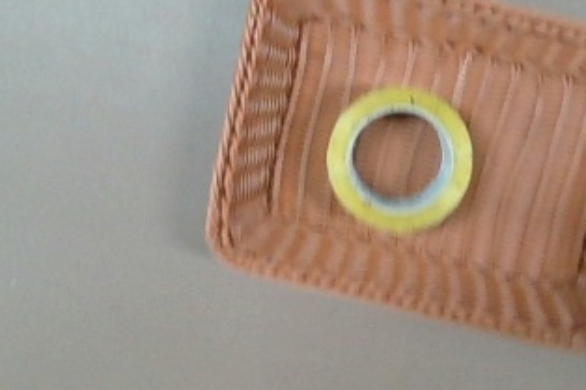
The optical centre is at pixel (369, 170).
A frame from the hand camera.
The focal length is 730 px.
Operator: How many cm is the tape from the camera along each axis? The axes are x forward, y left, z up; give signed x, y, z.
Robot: (60.3, -4.5, -3.3)
